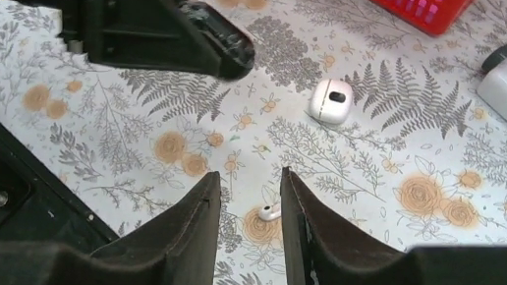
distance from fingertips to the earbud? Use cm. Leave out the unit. 27.0
